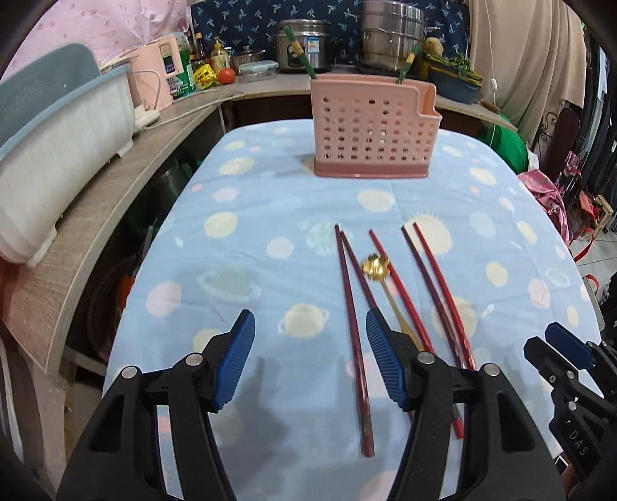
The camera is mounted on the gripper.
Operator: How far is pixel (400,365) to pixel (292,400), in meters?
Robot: Approximately 0.128 meters
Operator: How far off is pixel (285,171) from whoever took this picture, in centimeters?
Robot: Approximately 35.8 centimeters
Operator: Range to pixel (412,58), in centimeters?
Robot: Approximately 23.8 centimeters
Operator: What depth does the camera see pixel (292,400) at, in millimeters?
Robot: Approximately 162 millimeters
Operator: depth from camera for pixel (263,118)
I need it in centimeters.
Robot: Approximately 77.6 centimeters
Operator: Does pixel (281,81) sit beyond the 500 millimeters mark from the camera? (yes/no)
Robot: Yes
